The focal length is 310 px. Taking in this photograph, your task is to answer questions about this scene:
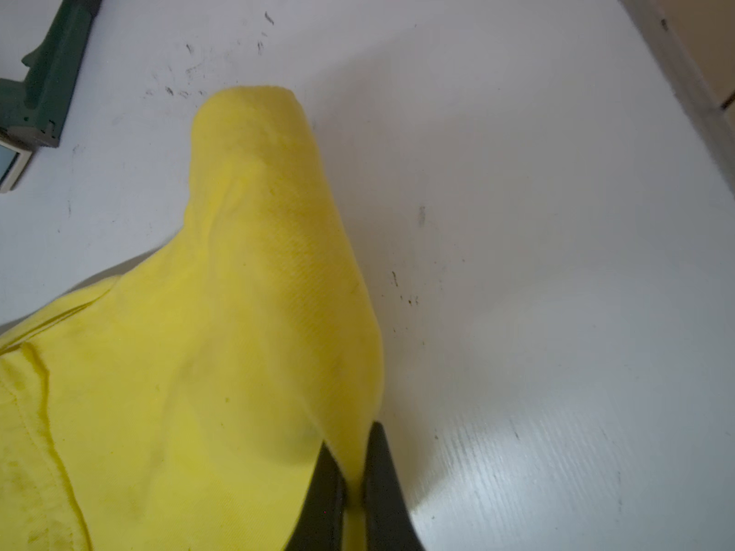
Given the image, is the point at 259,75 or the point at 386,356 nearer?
the point at 386,356

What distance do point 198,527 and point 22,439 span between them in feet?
0.476

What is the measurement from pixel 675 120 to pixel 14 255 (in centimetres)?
49.2

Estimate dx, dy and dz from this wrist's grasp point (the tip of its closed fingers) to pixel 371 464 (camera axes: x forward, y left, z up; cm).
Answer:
(-1.7, -0.7, 0.5)

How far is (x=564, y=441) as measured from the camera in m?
0.192

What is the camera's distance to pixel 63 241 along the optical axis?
0.763 feet

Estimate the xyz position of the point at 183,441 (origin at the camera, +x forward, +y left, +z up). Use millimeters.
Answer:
(185, 115, -96)

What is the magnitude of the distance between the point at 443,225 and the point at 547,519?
0.566ft

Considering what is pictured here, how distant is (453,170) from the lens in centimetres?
21.2

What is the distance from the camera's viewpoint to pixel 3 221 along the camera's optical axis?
241 mm

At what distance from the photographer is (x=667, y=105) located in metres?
0.207

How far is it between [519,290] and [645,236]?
7.9cm

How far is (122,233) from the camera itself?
22.8 centimetres

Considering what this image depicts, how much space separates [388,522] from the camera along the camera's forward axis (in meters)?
0.064

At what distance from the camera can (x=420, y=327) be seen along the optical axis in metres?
0.203

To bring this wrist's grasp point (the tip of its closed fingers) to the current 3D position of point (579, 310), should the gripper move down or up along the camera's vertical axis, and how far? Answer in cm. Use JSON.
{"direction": "up", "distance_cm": 3.0}

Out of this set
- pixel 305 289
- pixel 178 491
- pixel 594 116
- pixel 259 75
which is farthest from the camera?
pixel 259 75

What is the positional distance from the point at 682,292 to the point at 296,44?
0.983ft

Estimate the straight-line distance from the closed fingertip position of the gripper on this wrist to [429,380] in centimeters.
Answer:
11.3

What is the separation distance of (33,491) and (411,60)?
0.385m

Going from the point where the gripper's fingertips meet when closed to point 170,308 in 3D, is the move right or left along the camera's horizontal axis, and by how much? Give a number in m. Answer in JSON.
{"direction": "left", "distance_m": 0.128}

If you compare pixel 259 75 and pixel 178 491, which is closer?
pixel 178 491

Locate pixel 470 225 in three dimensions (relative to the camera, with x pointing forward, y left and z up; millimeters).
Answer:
(206, -66, 31)

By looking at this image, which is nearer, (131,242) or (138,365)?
(138,365)

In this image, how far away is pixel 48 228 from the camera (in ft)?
0.773

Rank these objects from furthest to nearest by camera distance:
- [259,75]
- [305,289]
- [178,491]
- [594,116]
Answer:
1. [259,75]
2. [594,116]
3. [178,491]
4. [305,289]

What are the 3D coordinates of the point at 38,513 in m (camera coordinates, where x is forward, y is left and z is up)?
(0.194, 0.222, -0.150)
